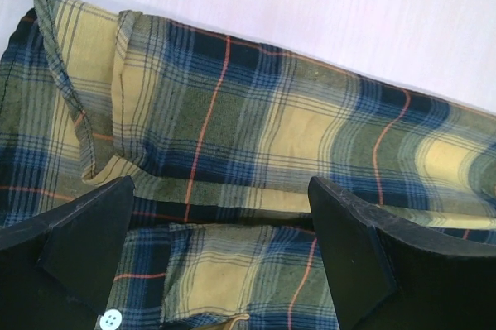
For horizontal centring in the image, the white button near x=111, y=320 has to move to the right.
The white button near x=111, y=320, as compared with the plaid shirt near x=238, y=110, is found further to the left in the image.
The vertical direction in the picture that takes the white button near x=111, y=320 to the plaid shirt near x=238, y=110 is up.
